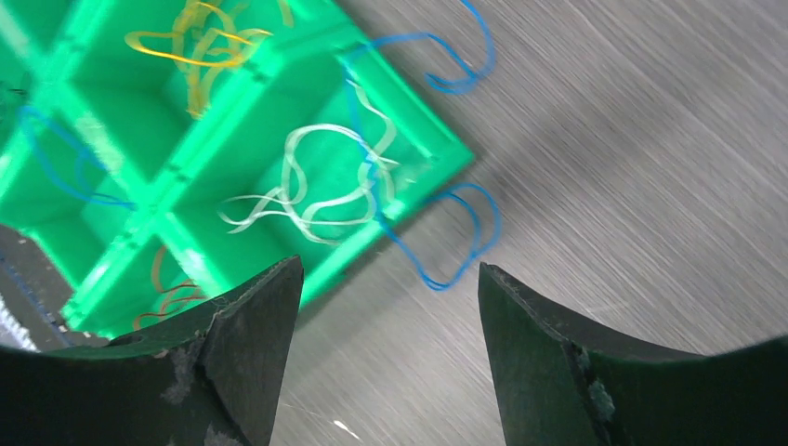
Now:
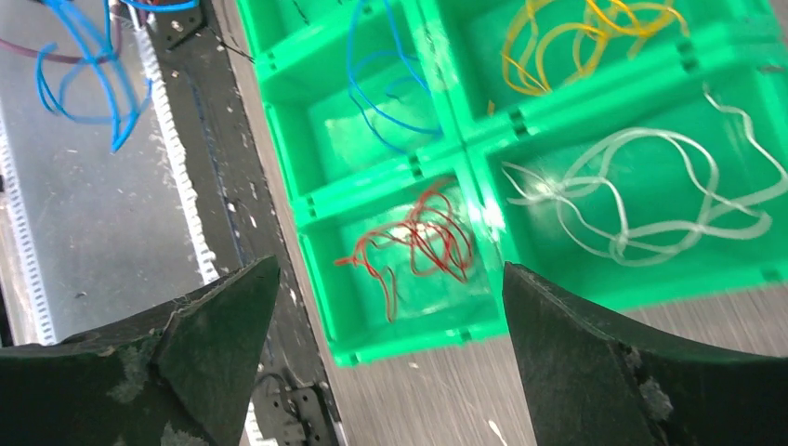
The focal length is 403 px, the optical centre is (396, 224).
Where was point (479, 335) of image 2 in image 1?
hidden
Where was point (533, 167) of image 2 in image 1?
[261, 190]
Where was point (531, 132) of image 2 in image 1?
[190, 176]
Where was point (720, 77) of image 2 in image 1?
[311, 71]
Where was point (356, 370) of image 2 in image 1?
hidden
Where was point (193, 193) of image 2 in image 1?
[25, 331]
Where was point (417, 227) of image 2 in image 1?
hidden
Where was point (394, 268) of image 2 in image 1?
hidden
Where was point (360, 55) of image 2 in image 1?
[77, 156]
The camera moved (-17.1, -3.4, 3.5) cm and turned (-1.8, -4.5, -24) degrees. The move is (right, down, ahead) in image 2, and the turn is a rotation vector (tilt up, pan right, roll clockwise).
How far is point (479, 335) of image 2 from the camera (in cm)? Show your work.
Same point in image 1: hidden, so can't triangulate
Estimated depth ≈ 25.7 cm
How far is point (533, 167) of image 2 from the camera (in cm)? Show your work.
Same point in image 1: (261, 190)
Lens distortion: small
With the camera's turn undone = (261, 190) rotated by (1.8, 4.5, 24) degrees = (321, 134)
Parallax in x = 321 − 533 = -212 px
Pixels from centre = 321 − 396 = -75 px
Depth = (focal length × move right − pixels from centre × move ahead) ÷ parallax = (403 × (-17.1) − (-75) × 3.5) ÷ (-212) = (-6891.3 − (-262.5)) ÷ (-212) = -6628.8 ÷ (-212) = 31.3 cm
